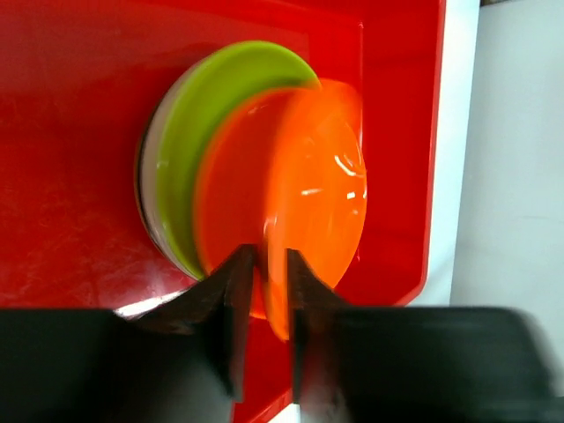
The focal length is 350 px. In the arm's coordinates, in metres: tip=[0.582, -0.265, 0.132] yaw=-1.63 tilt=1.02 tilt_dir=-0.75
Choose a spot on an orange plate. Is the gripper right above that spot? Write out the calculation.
Orange plate: at (280, 184)
Going straight down, the gripper lands at: (267, 253)
Gap right in the picture ≈ 0.006 m
Gap up in the picture ≈ 0.029 m
Picture right, in the arm's axes = (cos(yaw), sin(yaw)) = (cos(-1.63), sin(-1.63)) = (-0.059, -0.998)
Picture up, in the arm's axes = (-sin(yaw), cos(yaw)) = (0.998, -0.059)
Move = gap right * picture right + gap up * picture up = 0.006 * (-0.059, -0.998) + 0.029 * (0.998, -0.059) = (0.029, -0.008) m
Goal = tip + move = (0.582, -0.265) + (0.029, -0.008) = (0.611, -0.273) m
Distance to move = sqrt(0.029^2 + (-0.008)^2) = 0.030 m
Lined up (within 0.02 m)? 0.030 >= 0.02, so no
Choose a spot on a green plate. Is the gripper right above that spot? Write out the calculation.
Green plate: at (248, 68)
Going straight down, the gripper lands at: (267, 253)
Gap right in the picture ≈ 0.021 m, ignoring height (the point only appears left of the landing spot because of the viewpoint)
Gap up in the picture ≈ 0.085 m
Picture right, in the arm's axes = (cos(yaw), sin(yaw)) = (cos(-1.63), sin(-1.63)) = (-0.059, -0.998)
Picture up, in the arm's axes = (-sin(yaw), cos(yaw)) = (0.998, -0.059)
Move = gap right * picture right + gap up * picture up = 0.021 * (-0.059, -0.998) + 0.085 * (0.998, -0.059) = (0.084, -0.026) m
Goal = tip + move = (0.582, -0.265) + (0.084, -0.026) = (0.666, -0.291) m
Distance to move = sqrt(0.084^2 + (-0.026)^2) = 0.088 m
Lined up (within 0.02 m)? 0.088 >= 0.02, so no
